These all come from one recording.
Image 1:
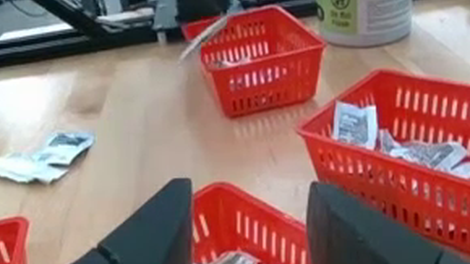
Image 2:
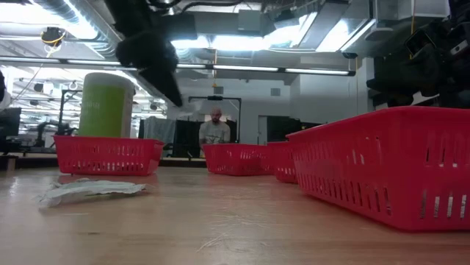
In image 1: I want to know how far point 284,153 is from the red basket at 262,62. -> approx 92 mm
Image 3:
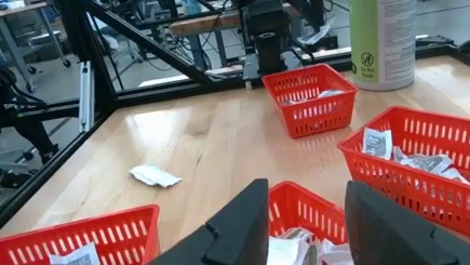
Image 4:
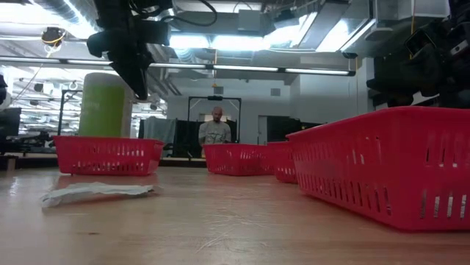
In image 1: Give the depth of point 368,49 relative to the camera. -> Depth: 607 mm.
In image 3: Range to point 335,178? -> Around 388 mm.
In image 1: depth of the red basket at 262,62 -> Maybe 478 mm.
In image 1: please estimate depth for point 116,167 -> Its depth is about 451 mm.
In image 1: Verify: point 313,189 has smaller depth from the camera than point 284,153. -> yep
